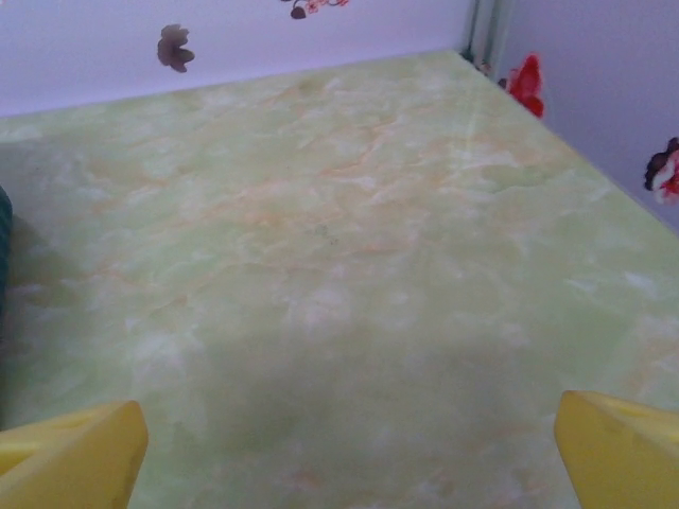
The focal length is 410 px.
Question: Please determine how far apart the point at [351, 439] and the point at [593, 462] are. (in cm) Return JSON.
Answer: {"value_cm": 9.5}

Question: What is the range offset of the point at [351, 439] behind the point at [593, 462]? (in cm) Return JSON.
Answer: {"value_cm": 7.8}

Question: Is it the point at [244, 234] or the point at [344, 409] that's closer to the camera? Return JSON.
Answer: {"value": "point at [344, 409]"}

